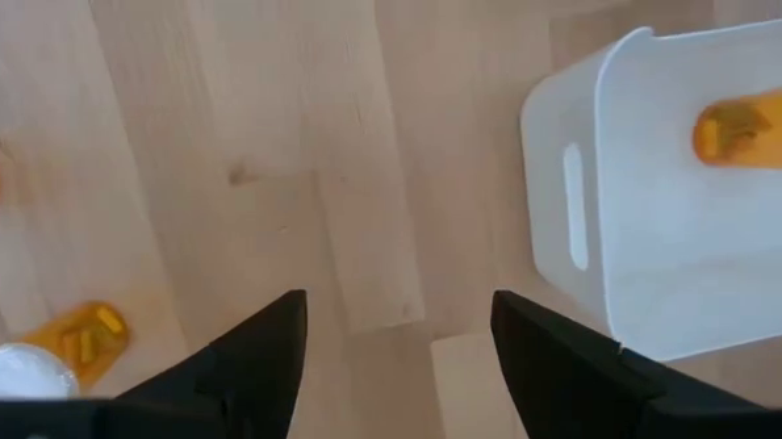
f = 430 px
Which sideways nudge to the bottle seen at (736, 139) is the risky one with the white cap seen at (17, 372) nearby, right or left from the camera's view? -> left
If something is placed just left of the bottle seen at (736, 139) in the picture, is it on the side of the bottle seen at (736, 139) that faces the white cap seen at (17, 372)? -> yes
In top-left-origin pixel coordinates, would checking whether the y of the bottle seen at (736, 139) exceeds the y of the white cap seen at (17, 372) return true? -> no
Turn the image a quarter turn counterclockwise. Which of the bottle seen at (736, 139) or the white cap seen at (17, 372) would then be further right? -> the white cap
